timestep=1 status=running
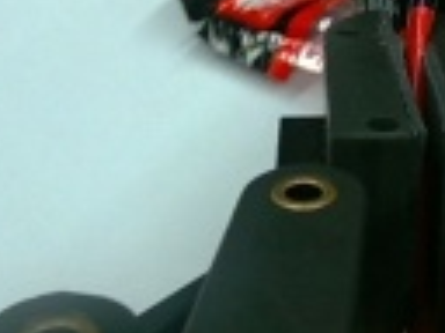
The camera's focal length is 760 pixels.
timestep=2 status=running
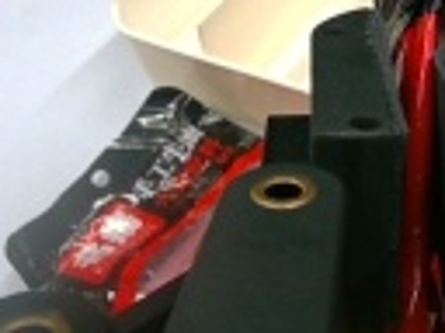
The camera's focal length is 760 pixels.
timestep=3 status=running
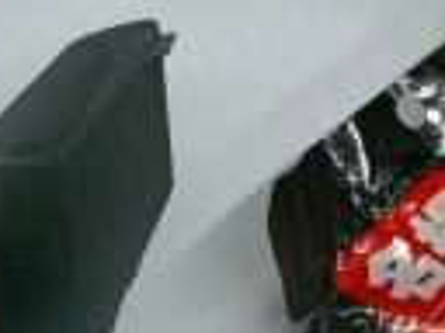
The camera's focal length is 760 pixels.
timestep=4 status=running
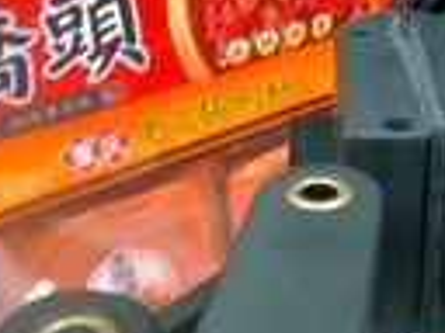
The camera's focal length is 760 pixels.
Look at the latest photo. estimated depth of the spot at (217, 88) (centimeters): 26.3
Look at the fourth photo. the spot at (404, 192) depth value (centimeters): 8.9
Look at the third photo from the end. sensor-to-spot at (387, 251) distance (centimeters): 8.2
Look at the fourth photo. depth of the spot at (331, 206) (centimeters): 7.7
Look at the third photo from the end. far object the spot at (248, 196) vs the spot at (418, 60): spot at (418, 60)
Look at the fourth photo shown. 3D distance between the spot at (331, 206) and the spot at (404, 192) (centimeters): 1.6
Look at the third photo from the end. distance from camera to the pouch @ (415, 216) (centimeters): 8.9
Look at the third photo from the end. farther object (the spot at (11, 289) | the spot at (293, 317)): spot at (11, 289)
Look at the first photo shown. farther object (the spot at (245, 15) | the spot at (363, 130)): spot at (245, 15)
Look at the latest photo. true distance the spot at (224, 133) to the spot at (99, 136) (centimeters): 4.4
